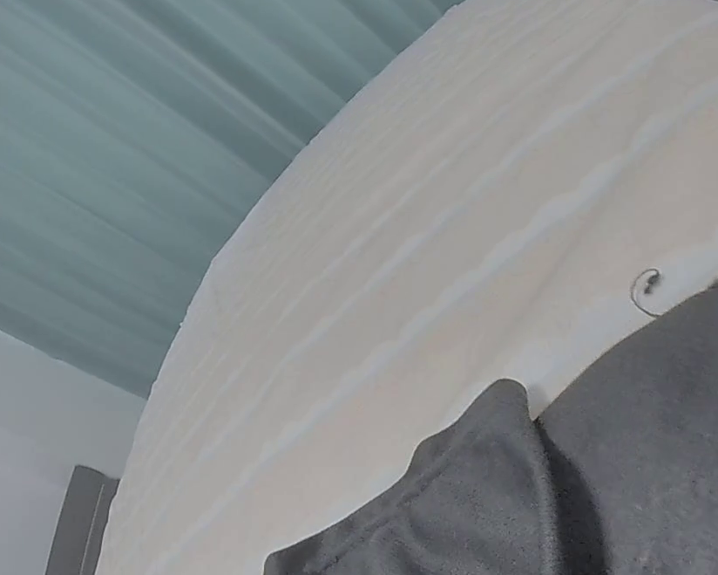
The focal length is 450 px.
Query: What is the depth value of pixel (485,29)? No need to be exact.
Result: 56 cm.
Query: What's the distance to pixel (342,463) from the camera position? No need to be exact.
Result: 21 cm.
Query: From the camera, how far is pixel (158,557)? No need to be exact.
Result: 43 cm.
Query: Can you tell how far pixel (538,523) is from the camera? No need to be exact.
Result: 9 cm.
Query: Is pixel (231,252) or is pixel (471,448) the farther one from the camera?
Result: Pixel (231,252).
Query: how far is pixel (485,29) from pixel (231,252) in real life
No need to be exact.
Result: 79 cm.
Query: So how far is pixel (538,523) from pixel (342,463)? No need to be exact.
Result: 13 cm.
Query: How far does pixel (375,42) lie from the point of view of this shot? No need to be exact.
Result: 136 cm.
